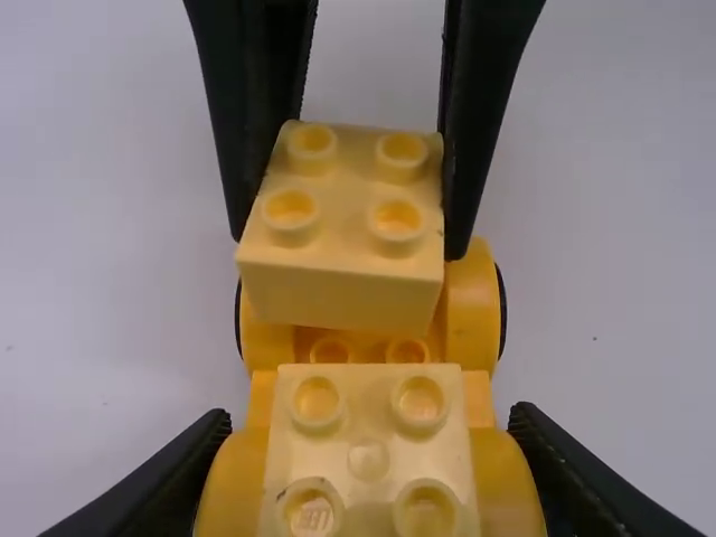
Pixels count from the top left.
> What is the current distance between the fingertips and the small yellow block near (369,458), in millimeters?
approximately 29 millimeters
